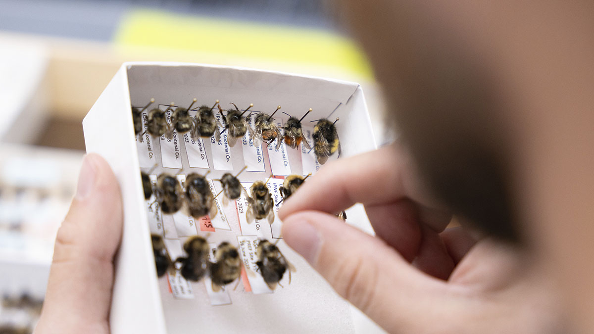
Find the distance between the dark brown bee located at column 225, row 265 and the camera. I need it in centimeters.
18.9
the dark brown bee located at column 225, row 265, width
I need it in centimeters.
1.0
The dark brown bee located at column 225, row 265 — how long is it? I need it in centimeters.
1.5
